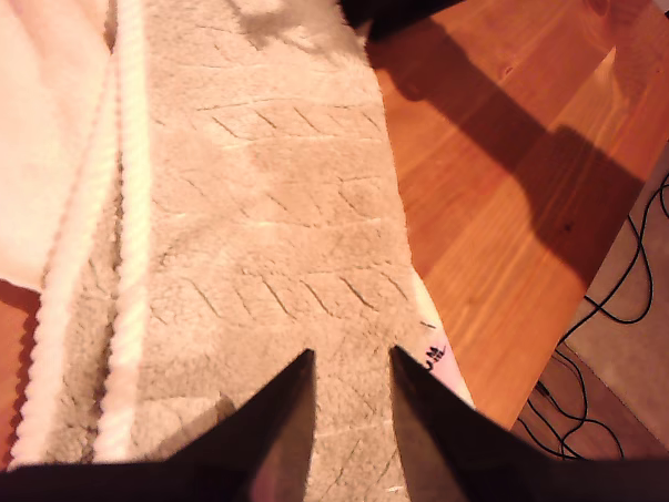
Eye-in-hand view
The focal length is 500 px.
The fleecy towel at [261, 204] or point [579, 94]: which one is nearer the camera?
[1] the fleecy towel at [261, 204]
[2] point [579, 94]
1
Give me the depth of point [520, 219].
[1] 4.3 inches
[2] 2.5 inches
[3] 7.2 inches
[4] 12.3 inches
4
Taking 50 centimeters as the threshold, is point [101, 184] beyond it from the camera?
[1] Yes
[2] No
2
